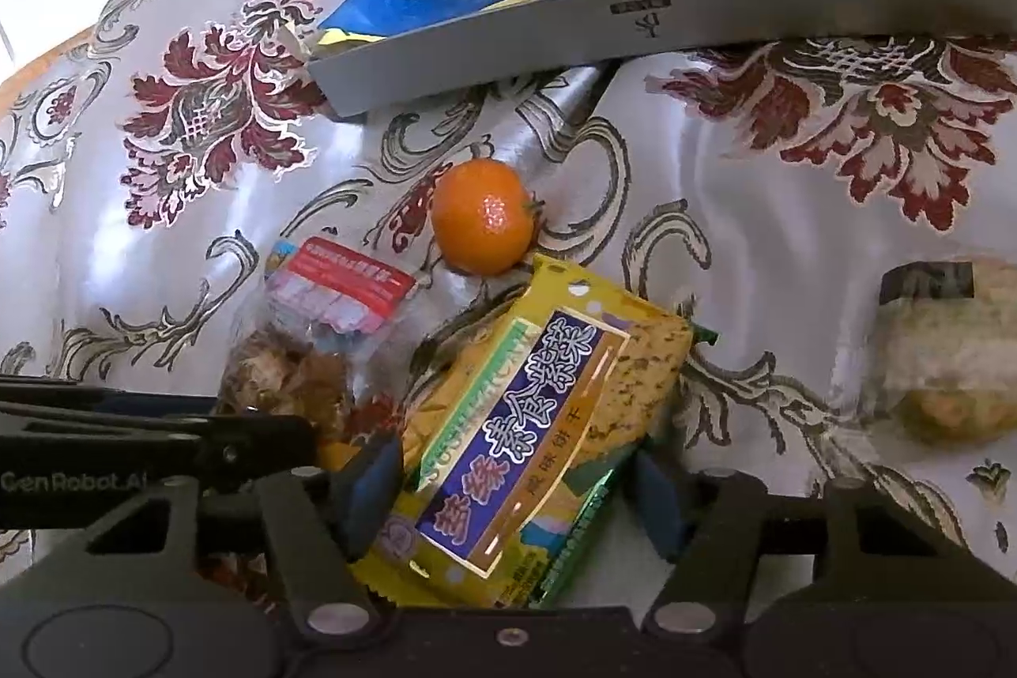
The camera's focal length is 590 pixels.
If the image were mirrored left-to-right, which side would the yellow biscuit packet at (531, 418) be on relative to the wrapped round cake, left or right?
right
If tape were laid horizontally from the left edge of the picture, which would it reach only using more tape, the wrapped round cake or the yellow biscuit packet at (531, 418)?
the wrapped round cake
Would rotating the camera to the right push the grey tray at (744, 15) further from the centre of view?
no
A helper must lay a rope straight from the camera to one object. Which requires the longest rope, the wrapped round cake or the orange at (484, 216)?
the orange
